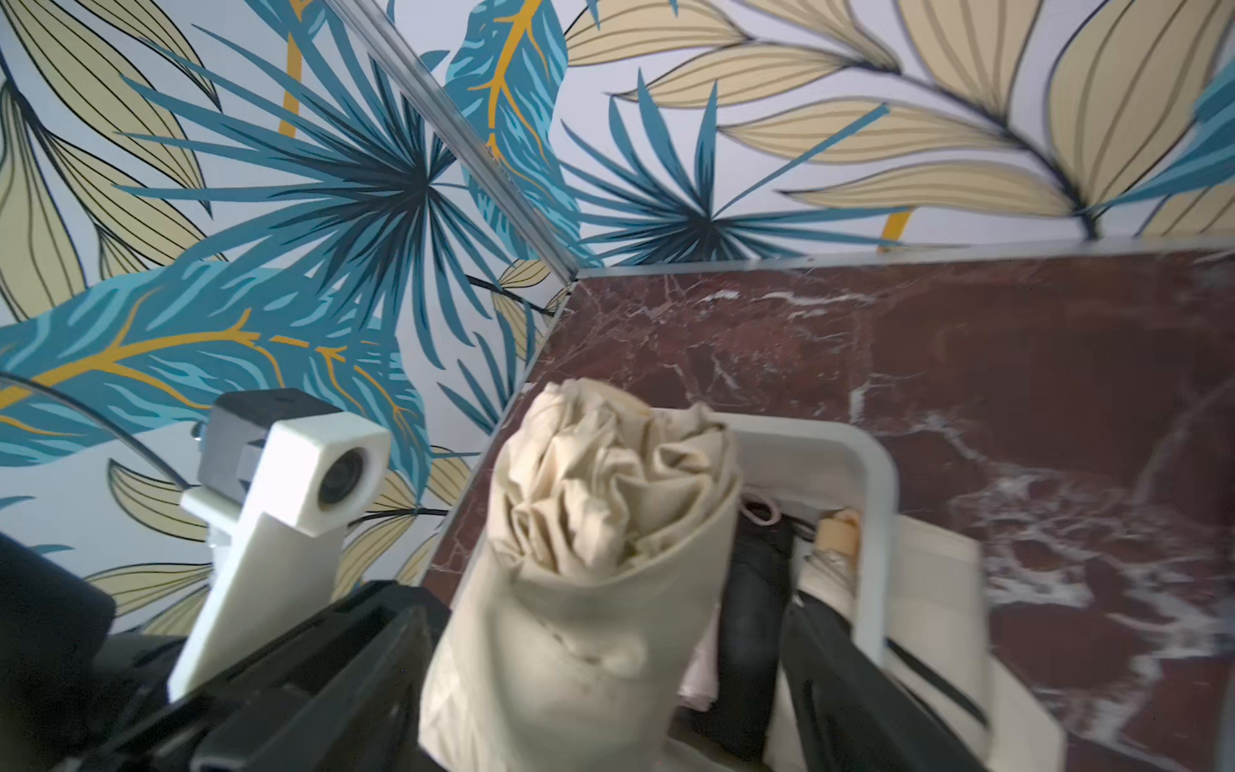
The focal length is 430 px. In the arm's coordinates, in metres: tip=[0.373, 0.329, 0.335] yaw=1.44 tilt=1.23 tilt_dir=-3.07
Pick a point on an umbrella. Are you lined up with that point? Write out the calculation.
Umbrella: pixel (603, 567)
Spot straight below the gripper: (609, 627)
Offset right in the picture ≈ 0.006 m
Offset up in the picture ≈ 0.008 m
Picture right, in the arm's axes = (cos(yaw), sin(yaw)) = (cos(1.44), sin(1.44)) = (0.130, 0.991)
Picture up, in the arm's axes = (-sin(yaw), cos(yaw)) = (-0.991, 0.130)
Move = offset right · picture right + offset up · picture up = 0.006 · (0.130, 0.991) + 0.008 · (-0.991, 0.130) = (-0.007, 0.007) m
Target = tip + move = (0.373, 0.329) + (-0.007, 0.007) = (0.366, 0.336) m
Distance to move = √((-0.007)² + 0.007²) = 0.010 m
Lined up (within 0.02 m)? 0.010 < 0.02, so yes
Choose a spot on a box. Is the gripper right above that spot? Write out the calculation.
Box: pixel (869, 480)
Spot straight below the gripper: (609, 627)
Offset right in the picture ≈ 0.069 m
Offset up in the picture ≈ 0.094 m
Picture right, in the arm's axes = (cos(yaw), sin(yaw)) = (cos(1.44), sin(1.44)) = (0.130, 0.991)
Picture up, in the arm's axes = (-sin(yaw), cos(yaw)) = (-0.991, 0.130)
Move = offset right · picture right + offset up · picture up = 0.069 · (0.130, 0.991) + 0.094 · (-0.991, 0.130) = (-0.084, 0.081) m
Target = tip + move = (0.373, 0.329) + (-0.084, 0.081) = (0.289, 0.410) m
Distance to move = √((-0.084)² + 0.081²) = 0.117 m
Lined up (within 0.02 m)? 0.117 ≥ 0.02, so no
